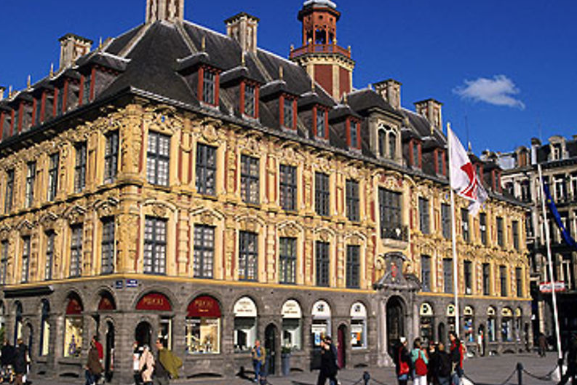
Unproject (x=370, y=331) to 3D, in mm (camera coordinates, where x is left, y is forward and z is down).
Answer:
(-4463, 36311, 7541)

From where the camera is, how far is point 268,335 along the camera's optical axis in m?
31.0

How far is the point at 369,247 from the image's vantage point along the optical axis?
37.0m

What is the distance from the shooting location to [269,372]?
30606mm

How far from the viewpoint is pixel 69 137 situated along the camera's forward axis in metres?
30.1

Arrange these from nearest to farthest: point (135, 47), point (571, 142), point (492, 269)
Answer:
point (135, 47), point (492, 269), point (571, 142)

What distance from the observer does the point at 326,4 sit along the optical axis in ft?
143

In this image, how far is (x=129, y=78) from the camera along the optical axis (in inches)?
1129

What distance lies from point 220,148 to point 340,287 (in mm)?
10245

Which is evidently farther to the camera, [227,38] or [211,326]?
[227,38]

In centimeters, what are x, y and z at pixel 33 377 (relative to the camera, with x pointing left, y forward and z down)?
(1091, 2865, 791)

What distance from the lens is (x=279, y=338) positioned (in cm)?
3078

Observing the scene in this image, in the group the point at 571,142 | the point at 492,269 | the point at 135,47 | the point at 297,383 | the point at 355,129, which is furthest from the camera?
the point at 571,142

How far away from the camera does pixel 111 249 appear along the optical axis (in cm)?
2689

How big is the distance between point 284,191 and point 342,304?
22.4ft

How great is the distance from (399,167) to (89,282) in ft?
65.6

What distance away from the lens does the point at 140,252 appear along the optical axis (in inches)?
1031

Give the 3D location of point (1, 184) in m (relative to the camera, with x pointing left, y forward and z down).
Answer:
(15.08, 34.97, -0.42)

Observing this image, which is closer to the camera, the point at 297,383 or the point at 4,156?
the point at 297,383

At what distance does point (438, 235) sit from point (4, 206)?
2545cm

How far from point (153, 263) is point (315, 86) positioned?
19.3 metres

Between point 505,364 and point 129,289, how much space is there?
22568mm

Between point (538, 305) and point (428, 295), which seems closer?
point (428, 295)
